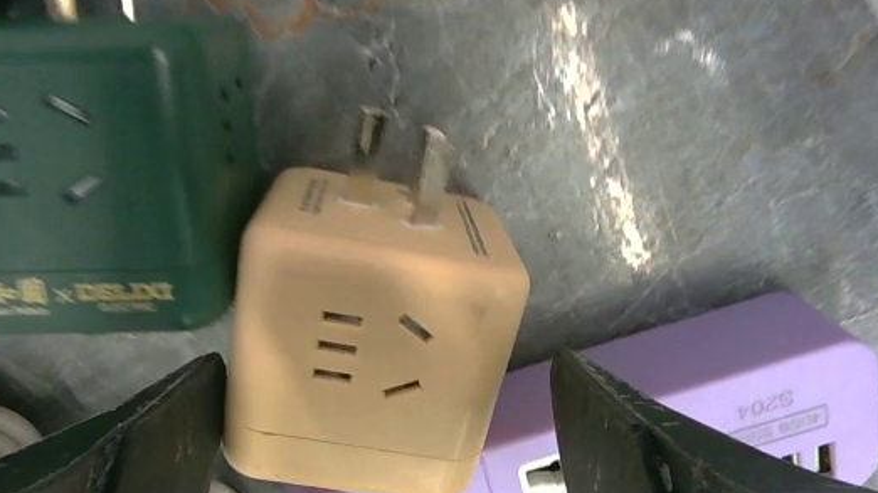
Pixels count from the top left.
To set a cup down right next to the purple power strip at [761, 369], which side of the image should it go on, right or left?
Right

Spin the picture half a turn in its own plane. Which side of the dark green cube adapter is the tan cube plug on then, right or left?
Left

Measuring horizontal pixel position from the image's left edge, is the purple power strip nearer to that edge than the dark green cube adapter?
No

